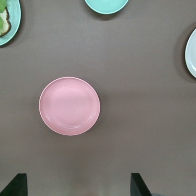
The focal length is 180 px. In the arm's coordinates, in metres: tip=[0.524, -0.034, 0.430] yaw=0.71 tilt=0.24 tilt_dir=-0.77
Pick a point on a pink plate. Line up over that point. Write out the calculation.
Pink plate: at (69, 106)
Where the gripper would land: (84, 88)
Gap right in the image ≈ -0.053 m
Gap up in the image ≈ -0.061 m
Image right, in the arm's axes = (cos(yaw), sin(yaw)) = (cos(0.71), sin(0.71)) = (0.758, 0.652)
Image up, in the arm's axes = (-sin(yaw), cos(yaw)) = (-0.652, 0.758)
Move = gap right * image right + gap up * image up = -0.053 * (0.758, 0.652) + (-0.061) * (-0.652, 0.758) = (0.000, -0.081) m
New position = tip + move = (0.524, -0.034) + (0.000, -0.081) = (0.524, -0.115) m
Length of the move = sqrt(0.000^2 + (-0.081)^2) = 0.081 m
Lined up before moving (within 0.02 m)? 0.081 >= 0.02, so no
